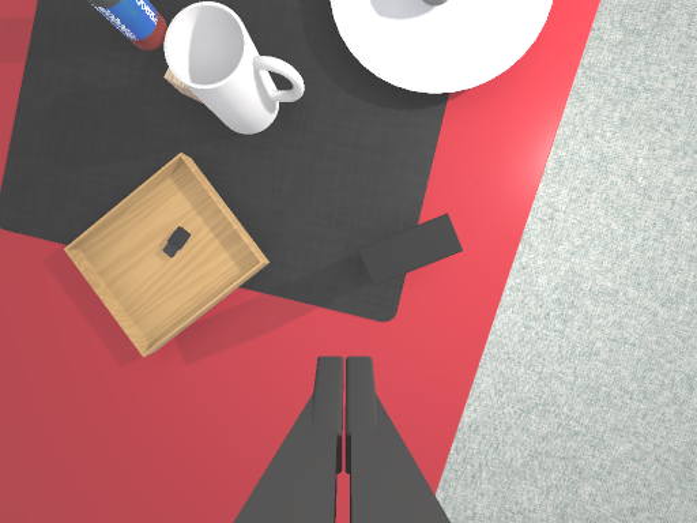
Say which is nearer to the lens: the box at pixel <410, 249> or the plug at pixel <176, 241>.
The box.
Tell me the distance from the viewpoint to the mug at pixel <215, 55>. Give it in cm.
Around 26.5 centimeters.
what is distance between the mug at pixel <215, 55> and the plug at pixel <176, 241>
Give it in cm.
Around 18.8 centimeters.
